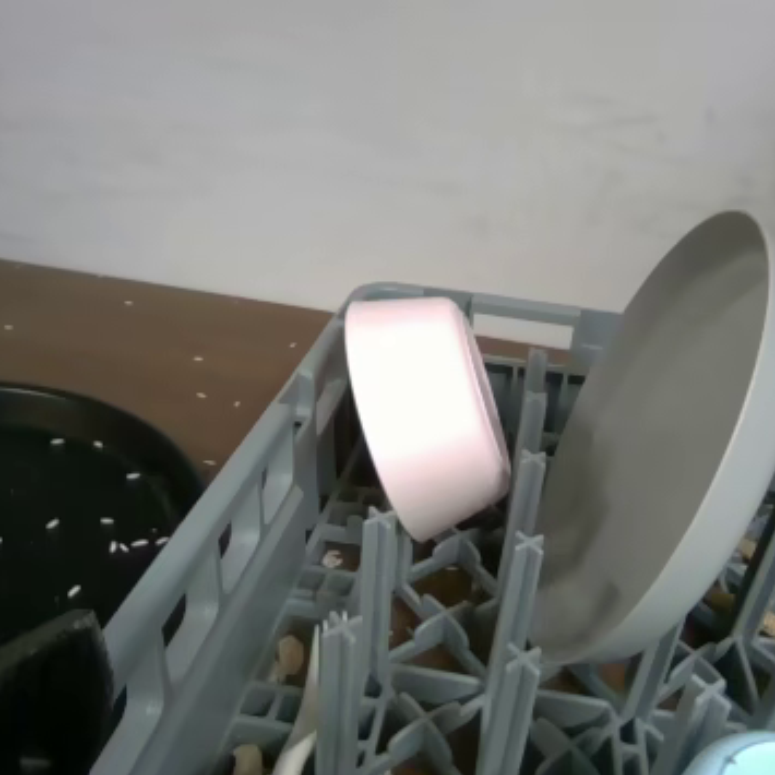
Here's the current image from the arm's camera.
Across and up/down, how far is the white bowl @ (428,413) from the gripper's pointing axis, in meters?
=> left 0.007 meters, down 0.057 meters
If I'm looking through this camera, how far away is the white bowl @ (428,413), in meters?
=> about 0.290 meters
